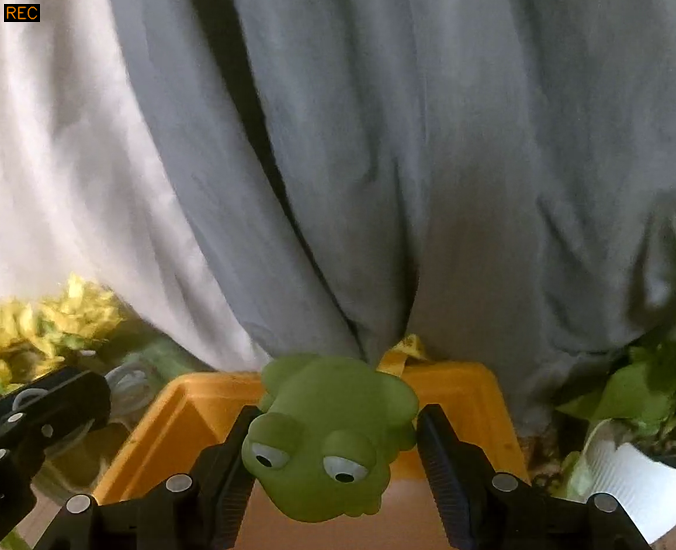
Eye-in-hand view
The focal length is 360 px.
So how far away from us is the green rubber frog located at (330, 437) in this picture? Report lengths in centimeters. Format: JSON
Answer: {"estimate_cm": 8.2}
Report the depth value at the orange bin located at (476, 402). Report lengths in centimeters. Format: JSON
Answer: {"estimate_cm": 25.1}
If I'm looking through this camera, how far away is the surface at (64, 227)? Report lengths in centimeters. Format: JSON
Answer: {"estimate_cm": 30.3}
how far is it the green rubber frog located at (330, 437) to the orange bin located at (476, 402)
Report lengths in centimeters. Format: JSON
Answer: {"estimate_cm": 20.9}
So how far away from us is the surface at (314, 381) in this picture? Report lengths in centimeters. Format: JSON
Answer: {"estimate_cm": 10.3}
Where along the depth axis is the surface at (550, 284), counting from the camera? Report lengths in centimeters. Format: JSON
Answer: {"estimate_cm": 32.7}
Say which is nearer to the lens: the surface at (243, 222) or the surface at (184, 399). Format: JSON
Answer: {"estimate": "surface at (243, 222)"}
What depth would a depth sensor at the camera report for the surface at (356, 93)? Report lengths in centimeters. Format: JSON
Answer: {"estimate_cm": 23.8}
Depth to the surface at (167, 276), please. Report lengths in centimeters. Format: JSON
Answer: {"estimate_cm": 34.8}
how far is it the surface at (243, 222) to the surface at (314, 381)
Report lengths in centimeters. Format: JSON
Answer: {"estimate_cm": 18.5}
